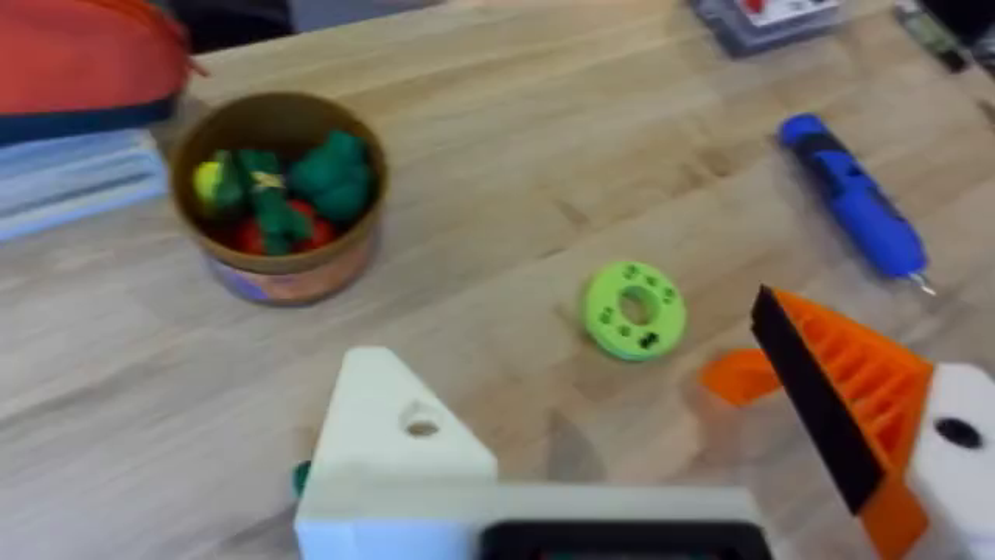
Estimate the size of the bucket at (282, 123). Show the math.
True span: about 15.0 cm
Opposite edges: (278, 94), (278, 304)
Apparent span = 304 - 94 = 210 px
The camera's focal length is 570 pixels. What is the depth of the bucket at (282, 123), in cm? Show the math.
Depth = focal length * true span / apparent span = 570 * 15.0 / 210 = 40.7 cm
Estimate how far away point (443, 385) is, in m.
0.44
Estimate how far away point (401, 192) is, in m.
0.50
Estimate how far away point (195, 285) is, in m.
0.43
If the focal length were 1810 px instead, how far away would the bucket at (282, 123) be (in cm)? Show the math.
Depth = focal length * true span / apparent span = 1810 * 15.0 / 210 = 129.3 cm
